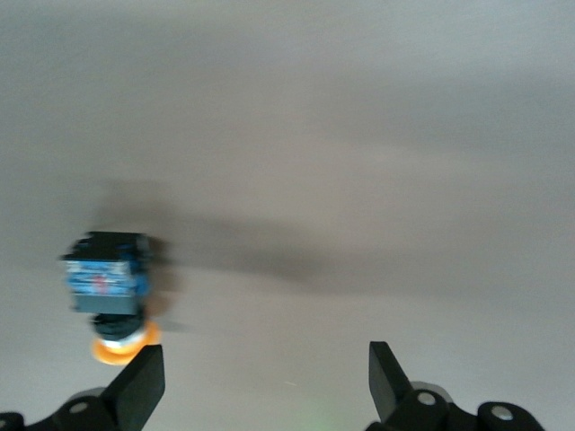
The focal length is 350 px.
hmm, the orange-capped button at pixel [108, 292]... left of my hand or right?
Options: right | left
left
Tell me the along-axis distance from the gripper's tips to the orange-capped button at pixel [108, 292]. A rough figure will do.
3 centimetres.
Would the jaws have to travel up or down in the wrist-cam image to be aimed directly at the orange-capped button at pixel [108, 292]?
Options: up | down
up
